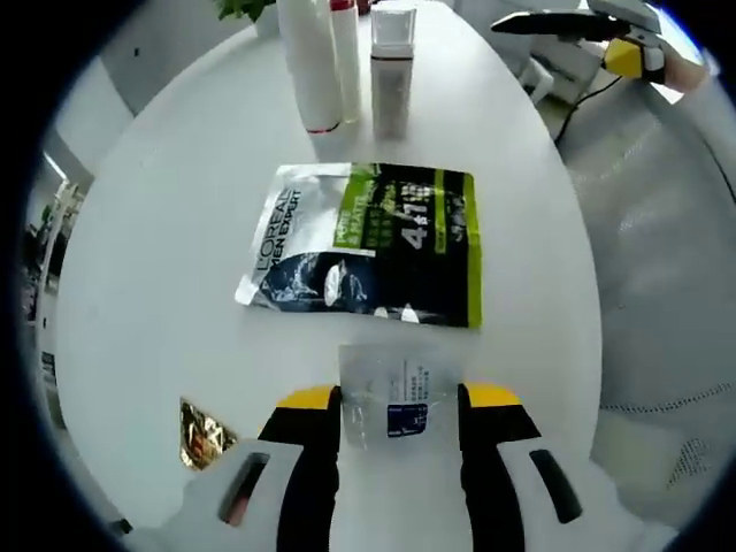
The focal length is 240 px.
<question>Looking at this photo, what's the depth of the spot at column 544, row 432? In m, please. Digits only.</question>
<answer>0.122</answer>
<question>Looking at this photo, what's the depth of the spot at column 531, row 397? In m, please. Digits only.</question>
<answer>0.130</answer>
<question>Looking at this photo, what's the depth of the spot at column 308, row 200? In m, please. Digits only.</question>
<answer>0.162</answer>
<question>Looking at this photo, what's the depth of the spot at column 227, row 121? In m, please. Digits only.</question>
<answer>0.207</answer>
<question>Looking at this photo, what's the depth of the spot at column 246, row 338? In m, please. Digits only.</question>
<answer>0.137</answer>
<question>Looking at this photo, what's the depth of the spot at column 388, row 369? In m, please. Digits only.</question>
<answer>0.119</answer>
